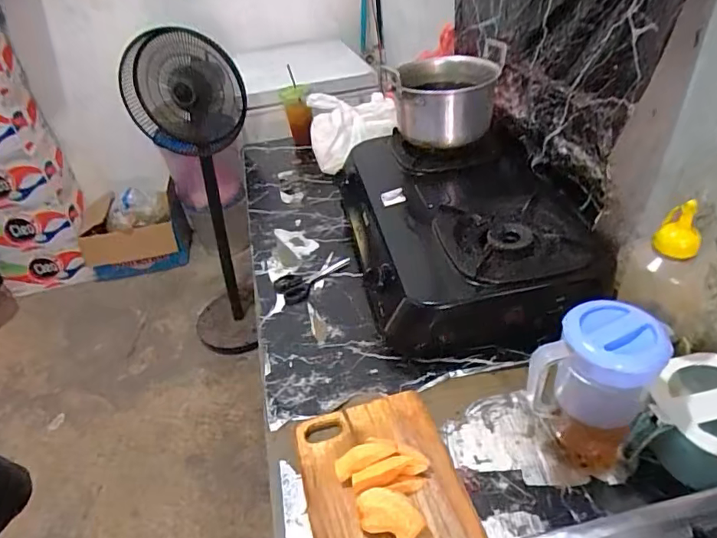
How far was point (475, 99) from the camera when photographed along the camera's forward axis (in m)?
0.89

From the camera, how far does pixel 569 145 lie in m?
0.84

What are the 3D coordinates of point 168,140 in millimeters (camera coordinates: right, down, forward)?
(-540, -364, 1416)

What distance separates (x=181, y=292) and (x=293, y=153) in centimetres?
101.1

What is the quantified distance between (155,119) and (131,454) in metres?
0.98

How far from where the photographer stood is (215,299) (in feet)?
6.46

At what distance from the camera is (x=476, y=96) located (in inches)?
34.74

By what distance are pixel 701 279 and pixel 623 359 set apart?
0.15m

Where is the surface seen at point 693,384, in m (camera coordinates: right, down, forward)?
(0.394, 0.136, 0.587)

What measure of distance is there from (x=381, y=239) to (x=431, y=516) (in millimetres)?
477

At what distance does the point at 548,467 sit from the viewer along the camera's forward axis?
605mm

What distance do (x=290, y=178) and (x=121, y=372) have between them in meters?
1.04

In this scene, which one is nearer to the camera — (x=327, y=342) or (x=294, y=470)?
(x=294, y=470)

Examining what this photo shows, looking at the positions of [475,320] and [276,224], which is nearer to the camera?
[475,320]

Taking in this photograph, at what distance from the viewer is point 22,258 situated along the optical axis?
1.91 meters

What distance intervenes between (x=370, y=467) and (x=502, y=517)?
0.517 ft

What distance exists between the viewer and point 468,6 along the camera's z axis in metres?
1.06

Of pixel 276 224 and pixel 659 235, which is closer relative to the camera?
pixel 659 235

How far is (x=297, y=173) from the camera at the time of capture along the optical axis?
1.22m

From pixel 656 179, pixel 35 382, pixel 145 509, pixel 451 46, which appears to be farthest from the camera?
pixel 35 382

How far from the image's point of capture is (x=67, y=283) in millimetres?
1986

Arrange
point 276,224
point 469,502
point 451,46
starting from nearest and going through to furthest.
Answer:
point 469,502 → point 276,224 → point 451,46

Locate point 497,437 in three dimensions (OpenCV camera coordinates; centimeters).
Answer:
(17.8, 21.7, 64.0)
